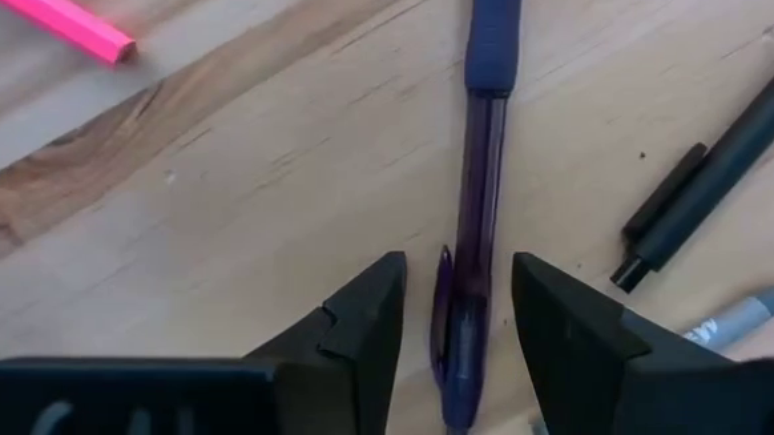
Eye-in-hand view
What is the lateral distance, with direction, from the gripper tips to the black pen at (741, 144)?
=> Looks like 6.2 cm right.
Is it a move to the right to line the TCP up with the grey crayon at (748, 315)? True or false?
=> true
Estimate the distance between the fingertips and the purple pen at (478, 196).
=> Approximately 2.5 cm.
